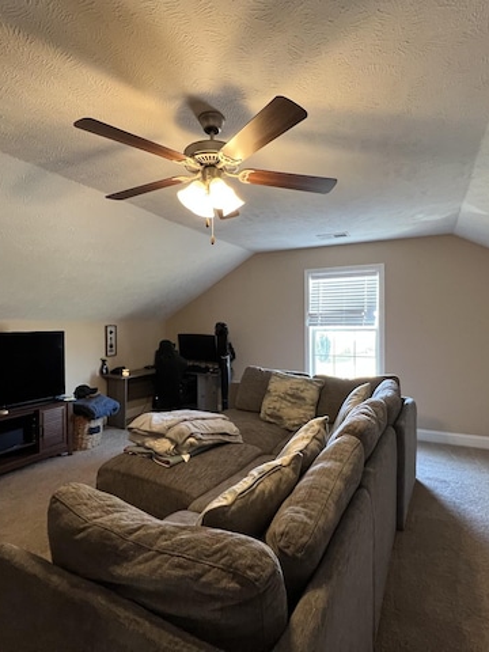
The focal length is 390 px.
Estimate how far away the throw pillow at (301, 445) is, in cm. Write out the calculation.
Opposite edges: (276, 457), (328, 417)
Physical size ≈ 31.0 cm
Apparent size = sqrt((328 - 276)^2 + (457 - 417)^2) = 66 px
Depth = focal length * physical size / apparent size = 390 * 31.0 / 66 = 183.2 cm
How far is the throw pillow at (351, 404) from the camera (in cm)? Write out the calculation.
Opposite edges: (331, 431), (372, 390)
Physical size ≈ 42.1 cm
Apparent size = sqrt((372 - 331)^2 + (431 - 390)^2) = 58 px
Depth = focal length * physical size / apparent size = 390 * 42.1 / 58 = 283.1 cm
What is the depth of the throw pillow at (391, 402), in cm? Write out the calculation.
Opposite edges: (389, 377), (389, 424)
Physical size ≈ 32.8 cm
Apparent size = 424 - 377 = 47 px
Depth = focal length * physical size / apparent size = 390 * 32.8 / 47 = 272.2 cm
